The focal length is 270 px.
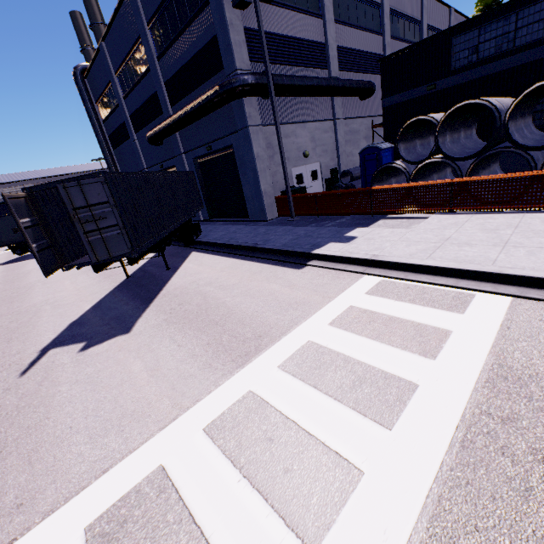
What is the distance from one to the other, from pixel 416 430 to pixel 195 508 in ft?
8.11

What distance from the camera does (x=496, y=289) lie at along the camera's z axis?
5121 mm

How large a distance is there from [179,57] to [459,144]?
16265 millimetres

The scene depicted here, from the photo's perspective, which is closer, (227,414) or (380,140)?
(227,414)

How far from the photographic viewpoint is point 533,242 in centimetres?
620

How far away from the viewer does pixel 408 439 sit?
9.70ft

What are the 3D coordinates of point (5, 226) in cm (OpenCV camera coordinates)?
(-2235, -381, 2281)

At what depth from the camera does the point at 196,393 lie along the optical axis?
4.25m

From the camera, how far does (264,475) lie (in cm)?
291

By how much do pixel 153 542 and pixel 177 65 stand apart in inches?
847

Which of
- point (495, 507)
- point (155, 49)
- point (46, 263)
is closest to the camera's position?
point (495, 507)

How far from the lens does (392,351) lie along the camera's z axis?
4250 mm

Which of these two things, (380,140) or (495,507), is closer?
(495,507)

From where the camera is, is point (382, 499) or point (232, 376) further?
point (232, 376)

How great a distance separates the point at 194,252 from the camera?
1292cm

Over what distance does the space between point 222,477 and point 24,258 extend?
28.8 meters

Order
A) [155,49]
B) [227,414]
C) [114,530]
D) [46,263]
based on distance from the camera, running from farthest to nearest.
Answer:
[155,49] > [46,263] > [227,414] > [114,530]

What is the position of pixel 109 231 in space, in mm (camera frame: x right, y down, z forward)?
(-4544, -1127, 7594)

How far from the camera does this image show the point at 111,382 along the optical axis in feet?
16.2

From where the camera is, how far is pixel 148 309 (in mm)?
7676

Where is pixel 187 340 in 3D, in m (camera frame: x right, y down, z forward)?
(-1.79, 1.45, 5.75)

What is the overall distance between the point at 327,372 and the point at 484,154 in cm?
1074

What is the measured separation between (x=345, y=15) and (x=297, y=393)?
24915 millimetres
